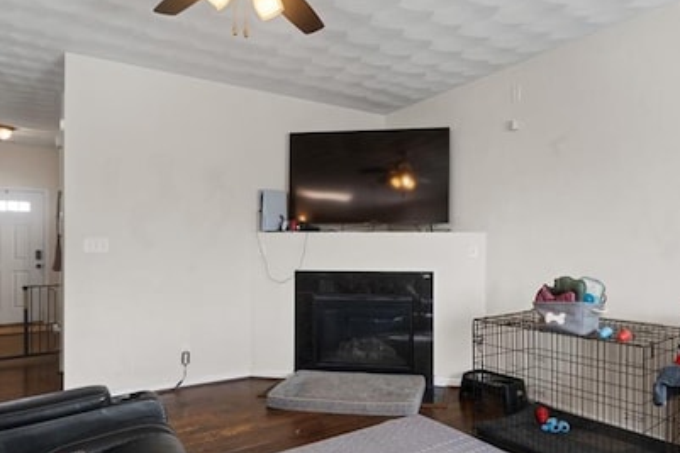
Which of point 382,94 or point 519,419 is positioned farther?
point 382,94

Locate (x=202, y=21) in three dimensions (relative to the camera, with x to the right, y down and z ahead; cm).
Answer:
(-84, -129, 323)

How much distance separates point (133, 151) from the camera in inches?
159

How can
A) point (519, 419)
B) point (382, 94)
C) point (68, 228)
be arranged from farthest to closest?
point (382, 94) → point (68, 228) → point (519, 419)

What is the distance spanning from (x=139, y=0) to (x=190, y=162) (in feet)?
4.84

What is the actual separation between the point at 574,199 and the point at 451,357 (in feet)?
5.29

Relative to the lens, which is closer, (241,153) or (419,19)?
(419,19)

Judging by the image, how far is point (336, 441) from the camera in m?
2.87

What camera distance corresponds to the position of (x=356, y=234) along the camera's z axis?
4165 mm

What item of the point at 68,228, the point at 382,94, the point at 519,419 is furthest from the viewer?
the point at 382,94

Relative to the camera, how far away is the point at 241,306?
4.43 metres

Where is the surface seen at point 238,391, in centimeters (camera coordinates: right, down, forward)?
(-81, 135, 399)

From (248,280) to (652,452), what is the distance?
333 centimetres

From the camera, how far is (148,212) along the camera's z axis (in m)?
4.07

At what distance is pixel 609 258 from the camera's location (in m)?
2.99

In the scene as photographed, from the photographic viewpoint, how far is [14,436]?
1.90 meters

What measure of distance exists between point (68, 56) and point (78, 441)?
117 inches

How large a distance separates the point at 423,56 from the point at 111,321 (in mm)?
3126

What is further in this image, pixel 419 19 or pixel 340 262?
pixel 340 262

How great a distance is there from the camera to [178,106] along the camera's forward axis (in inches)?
166

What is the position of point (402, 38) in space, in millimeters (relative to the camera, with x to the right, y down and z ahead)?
(448, -1286, 3337)

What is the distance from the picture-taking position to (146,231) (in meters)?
4.07

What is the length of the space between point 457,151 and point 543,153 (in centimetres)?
92
